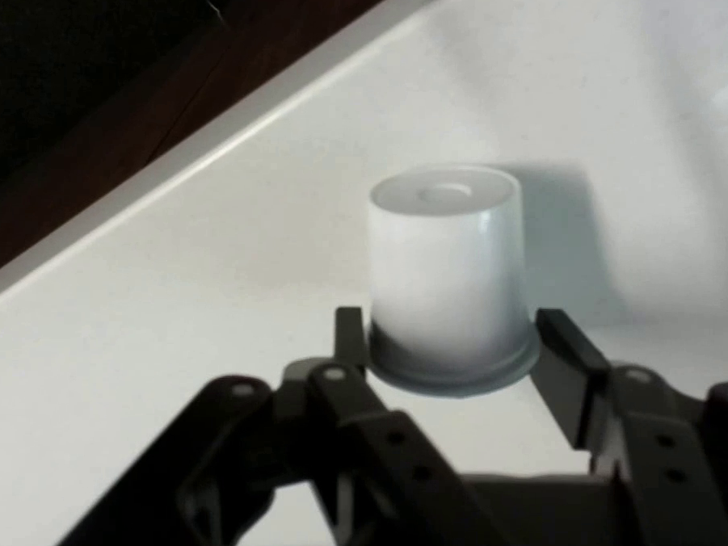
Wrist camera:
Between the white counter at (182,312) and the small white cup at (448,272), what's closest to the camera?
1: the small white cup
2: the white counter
1
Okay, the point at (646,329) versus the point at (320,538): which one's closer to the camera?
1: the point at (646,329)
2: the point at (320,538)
1
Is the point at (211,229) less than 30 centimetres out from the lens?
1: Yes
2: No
1
